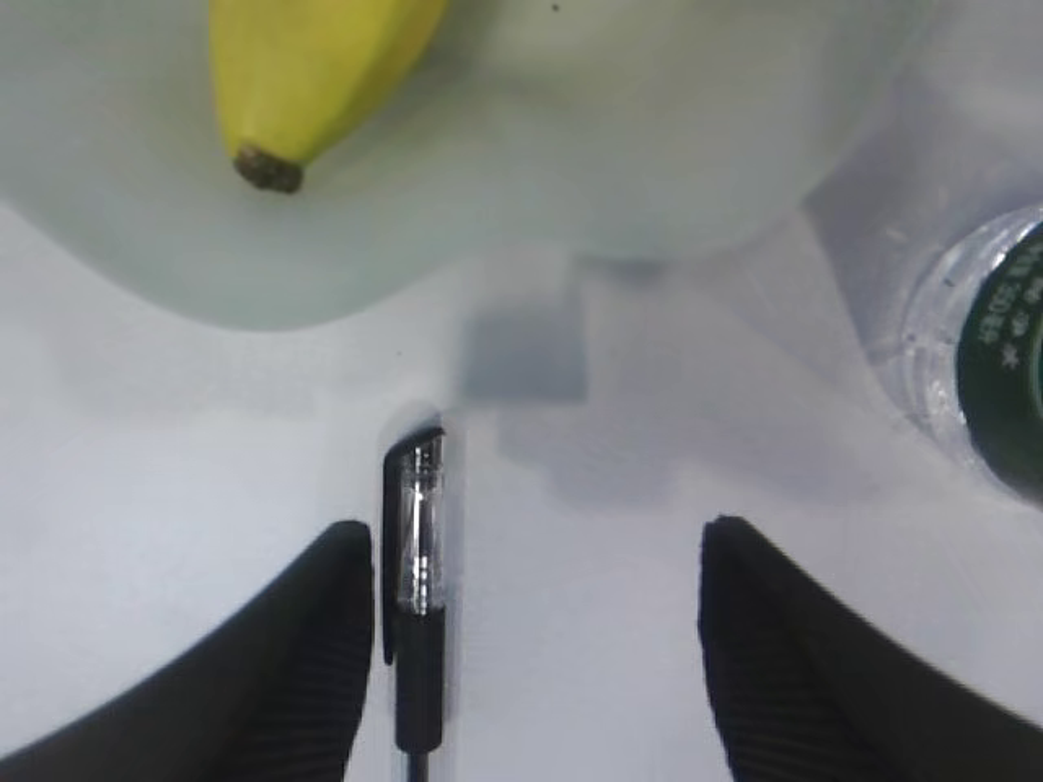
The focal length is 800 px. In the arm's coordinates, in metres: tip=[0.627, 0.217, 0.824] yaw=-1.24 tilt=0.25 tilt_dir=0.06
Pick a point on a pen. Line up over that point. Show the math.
Pen: pixel (414, 468)
Where the gripper would land: (517, 482)
Offset right in the picture ≈ -0.022 m
Offset up in the picture ≈ 0.004 m
Picture right, in the arm's axes = (cos(yaw), sin(yaw)) = (cos(-1.24), sin(-1.24)) = (0.325, -0.946)
Picture up, in the arm's axes = (-sin(yaw), cos(yaw)) = (0.946, 0.325)
Move = offset right · picture right + offset up · picture up = -0.022 · (0.325, -0.946) + 0.004 · (0.946, 0.325) = (-0.003, 0.022) m
Goal = tip + move = (0.627, 0.217) + (-0.003, 0.022) = (0.624, 0.239) m
Distance to move = √((-0.003)² + 0.022²) = 0.022 m
Lined up before moving (within 0.02 m)? 0.022 ≥ 0.02, so no
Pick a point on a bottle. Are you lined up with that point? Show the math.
Bottle: pixel (965, 375)
Where the gripper would land: (517, 482)
Offset right in the picture ≈ 0.079 m
Offset up in the picture ≈ 0.027 m
Picture right, in the arm's axes = (cos(yaw), sin(yaw)) = (cos(-1.24), sin(-1.24)) = (0.325, -0.946)
Picture up, in the arm's axes = (-sin(yaw), cos(yaw)) = (0.946, 0.325)
Move = offset right · picture right + offset up · picture up = 0.079 · (0.325, -0.946) + 0.027 · (0.946, 0.325) = (0.051, -0.066) m
Goal = tip + move = (0.627, 0.217) + (0.051, -0.066) = (0.678, 0.151) m
Distance to move = √(0.051² + (-0.066)²) = 0.083 m
Lined up (within 0.02 m)? 0.083 ≥ 0.02, so no
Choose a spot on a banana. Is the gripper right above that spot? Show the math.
Banana: pixel (302, 69)
Where the gripper would land: (517, 482)
Offset right in the picture ≈ -0.034 m
Offset up in the picture ≈ 0.074 m
Picture right, in the arm's axes = (cos(yaw), sin(yaw)) = (cos(-1.24), sin(-1.24)) = (0.325, -0.946)
Picture up, in the arm's axes = (-sin(yaw), cos(yaw)) = (0.946, 0.325)
Move = offset right · picture right + offset up · picture up = -0.034 · (0.325, -0.946) + 0.074 · (0.946, 0.325) = (0.059, 0.056) m
Goal = tip + move = (0.627, 0.217) + (0.059, 0.056) = (0.686, 0.273) m
Distance to move = √(0.059² + 0.056²) = 0.081 m
Lined up (within 0.02 m)? 0.081 ≥ 0.02, so no
